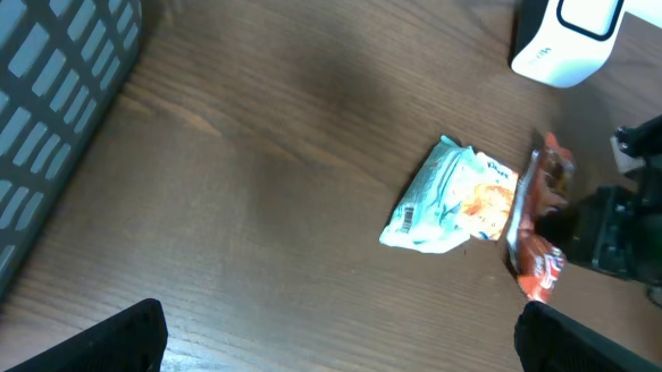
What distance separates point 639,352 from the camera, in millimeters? 386 mm.
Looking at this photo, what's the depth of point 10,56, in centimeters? 16.8 cm.
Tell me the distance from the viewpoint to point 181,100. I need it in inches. 13.2 in.
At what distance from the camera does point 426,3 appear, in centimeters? 41.8 cm.
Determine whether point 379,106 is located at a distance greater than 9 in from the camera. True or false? True.
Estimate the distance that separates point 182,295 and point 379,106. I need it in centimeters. 25.5 cm.
